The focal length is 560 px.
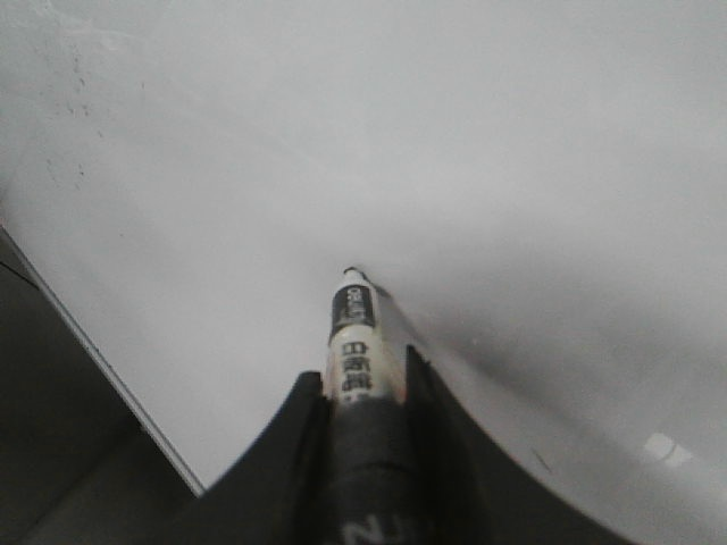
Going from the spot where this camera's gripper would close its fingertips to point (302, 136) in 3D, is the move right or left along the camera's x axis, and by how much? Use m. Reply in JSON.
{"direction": "left", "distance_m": 0.023}

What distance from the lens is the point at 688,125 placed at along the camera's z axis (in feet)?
0.368

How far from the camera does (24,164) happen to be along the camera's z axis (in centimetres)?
37.3

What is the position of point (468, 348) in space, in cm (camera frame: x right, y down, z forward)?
(3.4, 2.8, 17.7)

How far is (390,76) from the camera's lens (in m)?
0.163

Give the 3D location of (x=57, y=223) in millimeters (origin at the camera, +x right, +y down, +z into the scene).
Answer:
(-206, -25, 385)

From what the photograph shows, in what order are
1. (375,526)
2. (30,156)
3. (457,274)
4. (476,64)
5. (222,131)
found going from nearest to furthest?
(375,526) → (476,64) → (457,274) → (222,131) → (30,156)

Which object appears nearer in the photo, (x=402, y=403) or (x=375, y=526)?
(x=375, y=526)

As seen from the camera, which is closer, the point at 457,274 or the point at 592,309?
the point at 592,309

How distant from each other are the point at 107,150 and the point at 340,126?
0.549 feet

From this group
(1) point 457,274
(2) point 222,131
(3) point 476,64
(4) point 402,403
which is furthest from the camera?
(2) point 222,131

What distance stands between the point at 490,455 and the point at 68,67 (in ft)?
0.973

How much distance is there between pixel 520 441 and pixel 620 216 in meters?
0.081

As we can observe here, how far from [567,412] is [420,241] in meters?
0.065

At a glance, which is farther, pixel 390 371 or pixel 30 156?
pixel 30 156

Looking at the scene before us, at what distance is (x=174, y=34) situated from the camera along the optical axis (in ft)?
0.740

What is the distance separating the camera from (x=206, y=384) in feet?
1.083

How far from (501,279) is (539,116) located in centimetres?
4.7

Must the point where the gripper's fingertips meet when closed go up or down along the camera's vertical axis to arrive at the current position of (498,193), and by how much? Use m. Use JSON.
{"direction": "up", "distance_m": 0.049}

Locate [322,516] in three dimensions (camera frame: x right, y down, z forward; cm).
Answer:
(-0.5, 3.0, 6.7)

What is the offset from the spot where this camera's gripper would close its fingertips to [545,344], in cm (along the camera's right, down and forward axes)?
(4.9, -0.8, 3.9)

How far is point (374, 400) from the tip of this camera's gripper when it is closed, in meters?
0.021

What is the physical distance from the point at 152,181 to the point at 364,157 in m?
0.141

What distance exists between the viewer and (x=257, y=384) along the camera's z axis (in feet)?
0.944

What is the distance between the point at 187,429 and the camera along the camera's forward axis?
0.379m

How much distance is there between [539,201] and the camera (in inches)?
5.57

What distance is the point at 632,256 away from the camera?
5.08 inches
